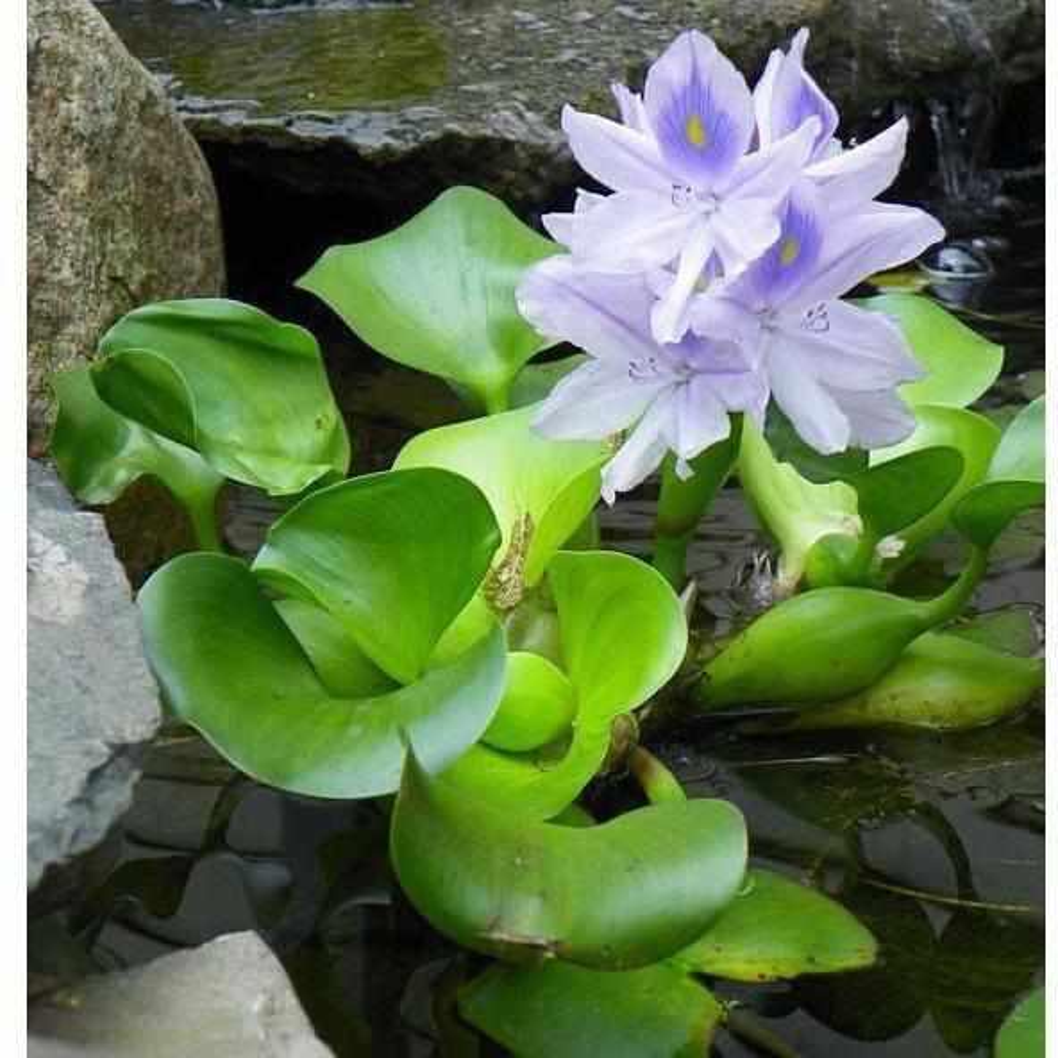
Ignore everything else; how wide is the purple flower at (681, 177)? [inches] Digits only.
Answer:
2.5
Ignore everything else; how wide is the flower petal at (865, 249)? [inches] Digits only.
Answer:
0.7
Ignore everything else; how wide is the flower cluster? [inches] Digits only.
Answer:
5.0
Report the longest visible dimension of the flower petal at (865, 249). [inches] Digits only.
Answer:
1.8
